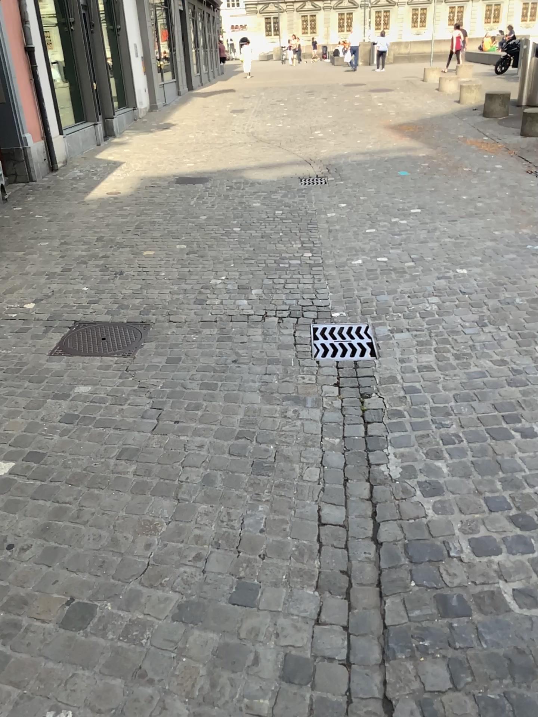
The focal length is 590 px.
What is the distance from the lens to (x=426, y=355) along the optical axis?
3.34 m

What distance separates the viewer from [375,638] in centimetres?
174

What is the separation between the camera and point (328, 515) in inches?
88.0

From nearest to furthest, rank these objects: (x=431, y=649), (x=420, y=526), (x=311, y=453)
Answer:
(x=431, y=649)
(x=420, y=526)
(x=311, y=453)

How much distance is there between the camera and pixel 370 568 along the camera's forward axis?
1.99 m

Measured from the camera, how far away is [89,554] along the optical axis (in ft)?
6.77

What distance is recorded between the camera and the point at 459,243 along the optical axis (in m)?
4.97

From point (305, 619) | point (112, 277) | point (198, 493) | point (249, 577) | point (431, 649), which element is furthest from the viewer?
point (112, 277)

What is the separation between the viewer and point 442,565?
1962 mm

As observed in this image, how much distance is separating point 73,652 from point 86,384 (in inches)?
65.2

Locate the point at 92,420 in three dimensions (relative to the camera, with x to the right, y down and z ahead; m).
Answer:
(-0.84, 0.33, 2.84)

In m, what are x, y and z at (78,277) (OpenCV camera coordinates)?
(-1.49, -0.58, 4.68)

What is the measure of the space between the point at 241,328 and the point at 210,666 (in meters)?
2.36

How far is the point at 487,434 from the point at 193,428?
4.34ft

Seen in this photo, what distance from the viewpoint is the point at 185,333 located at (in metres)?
3.74

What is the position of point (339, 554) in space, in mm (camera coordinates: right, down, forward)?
(246, 705, 2053)

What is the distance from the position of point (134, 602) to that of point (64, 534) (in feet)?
1.42

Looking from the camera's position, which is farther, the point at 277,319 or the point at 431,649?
the point at 277,319

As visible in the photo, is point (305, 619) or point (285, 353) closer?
point (305, 619)

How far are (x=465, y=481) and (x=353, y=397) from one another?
31.1 inches

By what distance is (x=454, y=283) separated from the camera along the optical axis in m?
4.26

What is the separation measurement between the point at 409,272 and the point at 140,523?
121 inches

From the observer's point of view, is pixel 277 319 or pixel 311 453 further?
pixel 277 319
